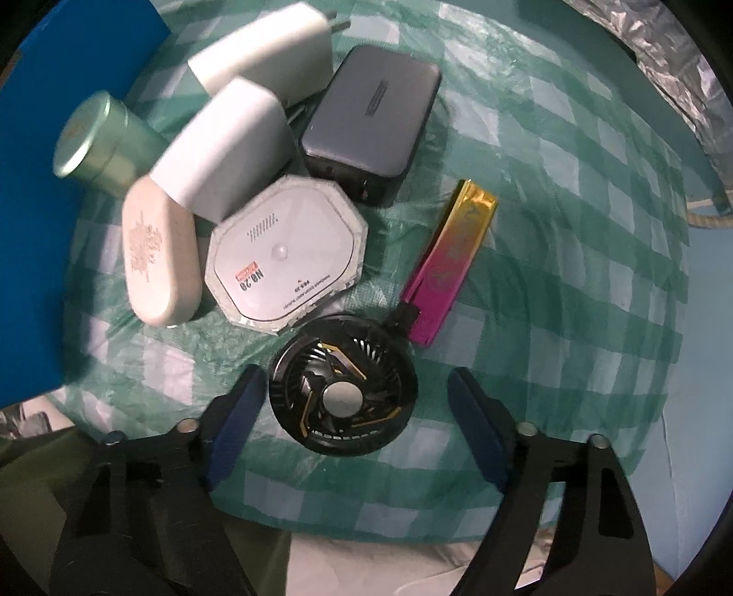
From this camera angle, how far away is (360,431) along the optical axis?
9.1 cm

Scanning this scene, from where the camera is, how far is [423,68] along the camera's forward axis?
72mm

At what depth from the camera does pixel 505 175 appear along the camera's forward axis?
0.362 ft

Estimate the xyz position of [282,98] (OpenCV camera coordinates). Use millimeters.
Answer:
(-32, -87, 99)

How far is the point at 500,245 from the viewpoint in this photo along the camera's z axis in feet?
0.366

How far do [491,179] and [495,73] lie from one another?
0.076 m

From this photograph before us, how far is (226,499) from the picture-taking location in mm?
114

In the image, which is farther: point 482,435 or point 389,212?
point 389,212

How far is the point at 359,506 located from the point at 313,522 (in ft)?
0.094

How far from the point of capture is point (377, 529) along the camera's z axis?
0.116m

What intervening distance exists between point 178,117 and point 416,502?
9.32 inches

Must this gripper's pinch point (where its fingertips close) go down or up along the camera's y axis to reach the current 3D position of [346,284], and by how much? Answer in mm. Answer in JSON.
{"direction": "up", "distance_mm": 41}

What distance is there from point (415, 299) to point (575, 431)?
0.439 feet

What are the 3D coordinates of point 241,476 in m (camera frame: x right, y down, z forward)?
(-0.057, 0.090, 0.113)

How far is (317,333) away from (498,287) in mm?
79

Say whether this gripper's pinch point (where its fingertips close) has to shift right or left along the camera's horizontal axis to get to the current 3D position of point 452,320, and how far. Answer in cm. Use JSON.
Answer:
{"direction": "right", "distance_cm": 3.9}

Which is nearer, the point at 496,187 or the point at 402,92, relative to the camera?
the point at 402,92

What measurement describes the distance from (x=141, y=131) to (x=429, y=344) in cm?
16.7

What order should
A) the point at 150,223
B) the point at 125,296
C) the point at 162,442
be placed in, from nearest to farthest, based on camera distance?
1. the point at 162,442
2. the point at 150,223
3. the point at 125,296

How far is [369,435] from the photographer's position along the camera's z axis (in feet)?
0.298

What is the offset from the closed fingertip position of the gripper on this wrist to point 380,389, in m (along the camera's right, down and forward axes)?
(0.008, -0.005, -0.037)

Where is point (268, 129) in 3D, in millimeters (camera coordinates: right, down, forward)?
(-29, -56, 79)

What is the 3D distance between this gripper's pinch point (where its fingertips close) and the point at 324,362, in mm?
42

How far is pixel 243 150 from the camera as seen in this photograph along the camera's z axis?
78mm

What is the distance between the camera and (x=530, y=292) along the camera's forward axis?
4.42 inches

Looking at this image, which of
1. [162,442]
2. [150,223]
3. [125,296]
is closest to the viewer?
[162,442]

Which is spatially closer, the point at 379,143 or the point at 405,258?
the point at 379,143
